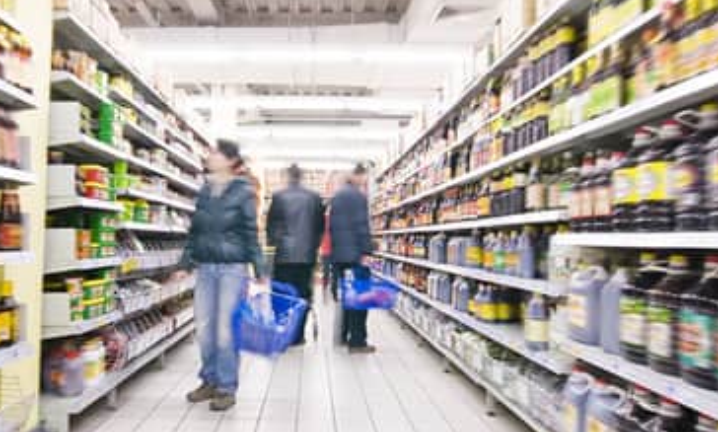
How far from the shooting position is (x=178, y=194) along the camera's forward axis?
7.73 m

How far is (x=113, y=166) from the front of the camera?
4619mm

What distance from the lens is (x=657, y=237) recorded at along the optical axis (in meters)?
2.38

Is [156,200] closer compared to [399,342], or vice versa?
[156,200]

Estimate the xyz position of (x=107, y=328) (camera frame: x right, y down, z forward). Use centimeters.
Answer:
(-166, 73, 434)

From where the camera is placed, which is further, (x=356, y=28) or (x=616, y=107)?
(x=356, y=28)

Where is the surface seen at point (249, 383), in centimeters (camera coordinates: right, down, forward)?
(-85, 127, 516)

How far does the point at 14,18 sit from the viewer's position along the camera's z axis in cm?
298

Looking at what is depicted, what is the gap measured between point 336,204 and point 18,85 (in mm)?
4288

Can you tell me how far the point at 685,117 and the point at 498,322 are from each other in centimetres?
244

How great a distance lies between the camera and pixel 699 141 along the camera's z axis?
229 cm

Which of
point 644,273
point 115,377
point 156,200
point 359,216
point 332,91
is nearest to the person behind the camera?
point 644,273

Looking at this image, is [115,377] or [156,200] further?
[156,200]

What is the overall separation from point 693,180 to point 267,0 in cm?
849

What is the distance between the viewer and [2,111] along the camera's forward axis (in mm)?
2900

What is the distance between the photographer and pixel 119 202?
15.0 feet

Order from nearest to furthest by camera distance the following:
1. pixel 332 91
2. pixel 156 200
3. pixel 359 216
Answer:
1. pixel 156 200
2. pixel 359 216
3. pixel 332 91

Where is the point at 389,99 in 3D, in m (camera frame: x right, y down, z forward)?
(0.52, -2.15, 12.41)

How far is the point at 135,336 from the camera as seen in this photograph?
15.9ft

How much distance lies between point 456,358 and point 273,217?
210cm

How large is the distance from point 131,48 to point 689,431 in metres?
4.20

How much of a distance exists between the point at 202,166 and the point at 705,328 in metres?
7.59

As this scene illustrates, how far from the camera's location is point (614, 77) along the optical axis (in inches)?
109
